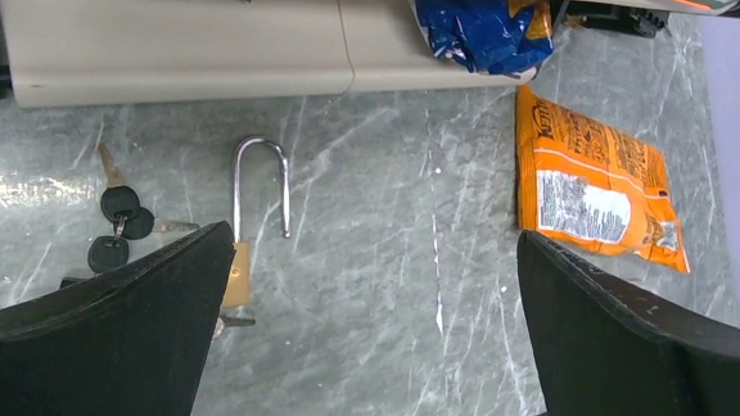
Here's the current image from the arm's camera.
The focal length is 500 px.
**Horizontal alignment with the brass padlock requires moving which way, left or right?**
left

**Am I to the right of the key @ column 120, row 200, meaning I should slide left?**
yes

